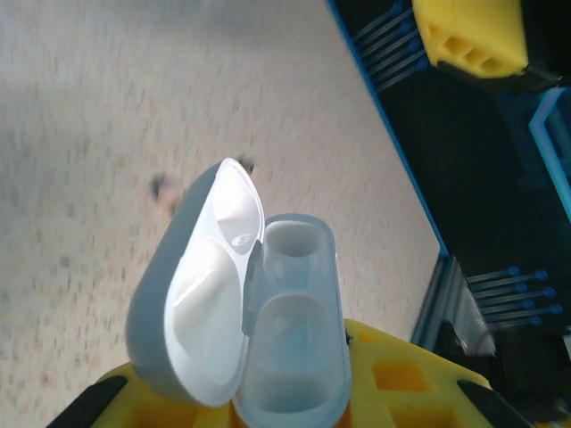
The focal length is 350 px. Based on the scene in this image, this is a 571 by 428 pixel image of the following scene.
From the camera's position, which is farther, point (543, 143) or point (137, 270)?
point (543, 143)

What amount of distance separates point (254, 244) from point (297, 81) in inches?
14.74

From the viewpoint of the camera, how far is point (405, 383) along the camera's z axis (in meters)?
0.068

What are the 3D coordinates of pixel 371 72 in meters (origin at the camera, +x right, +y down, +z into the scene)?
(0.168, -0.275, 0.676)

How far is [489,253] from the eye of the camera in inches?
26.33

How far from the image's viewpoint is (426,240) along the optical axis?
597mm

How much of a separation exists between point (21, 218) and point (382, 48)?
2.167ft

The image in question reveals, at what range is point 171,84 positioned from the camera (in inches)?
10.27

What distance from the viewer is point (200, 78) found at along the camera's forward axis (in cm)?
28.7

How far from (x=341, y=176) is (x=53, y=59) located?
31.0cm

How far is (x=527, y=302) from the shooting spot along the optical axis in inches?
26.05

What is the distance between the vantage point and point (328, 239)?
91mm

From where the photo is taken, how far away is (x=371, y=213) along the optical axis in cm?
45.9

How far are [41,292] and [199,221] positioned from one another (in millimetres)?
135

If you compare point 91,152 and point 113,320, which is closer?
point 113,320

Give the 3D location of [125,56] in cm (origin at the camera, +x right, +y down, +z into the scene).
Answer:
(-11.0, -10.7, 23.6)

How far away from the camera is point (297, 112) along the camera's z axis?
395 millimetres

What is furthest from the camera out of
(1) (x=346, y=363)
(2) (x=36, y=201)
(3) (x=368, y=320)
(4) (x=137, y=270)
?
(3) (x=368, y=320)

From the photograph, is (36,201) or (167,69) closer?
(36,201)

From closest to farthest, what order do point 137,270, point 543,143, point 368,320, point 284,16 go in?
point 137,270 → point 368,320 → point 284,16 → point 543,143

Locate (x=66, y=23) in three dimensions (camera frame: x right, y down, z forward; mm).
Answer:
(-134, -116, 210)

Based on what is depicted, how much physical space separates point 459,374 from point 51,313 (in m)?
0.167

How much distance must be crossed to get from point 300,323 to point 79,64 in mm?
218
